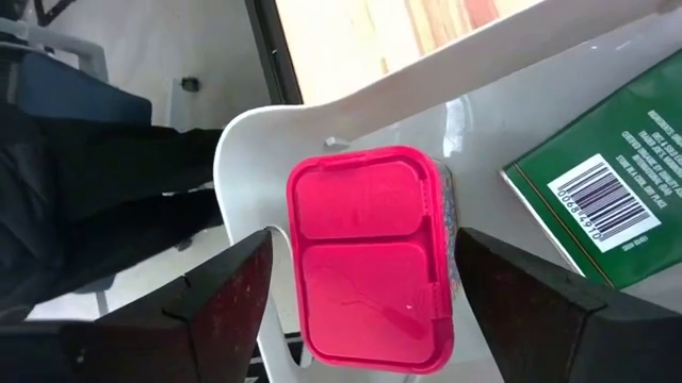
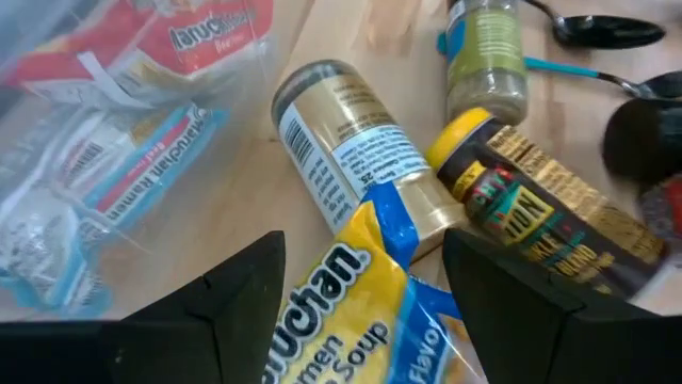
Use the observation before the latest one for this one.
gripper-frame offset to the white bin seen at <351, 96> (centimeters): 0 left, 4 up and 4 forward
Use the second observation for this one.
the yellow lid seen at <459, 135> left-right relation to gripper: right
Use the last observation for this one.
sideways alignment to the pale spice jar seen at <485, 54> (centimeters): 8 right
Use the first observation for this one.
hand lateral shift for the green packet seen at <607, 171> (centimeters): 8 right
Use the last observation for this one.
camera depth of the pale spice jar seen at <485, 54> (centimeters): 21
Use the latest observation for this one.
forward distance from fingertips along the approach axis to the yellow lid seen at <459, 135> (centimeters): 9
